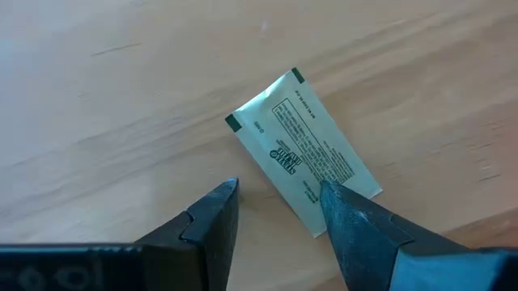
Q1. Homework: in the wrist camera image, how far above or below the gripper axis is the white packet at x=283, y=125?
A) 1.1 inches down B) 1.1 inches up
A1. B) 1.1 inches up

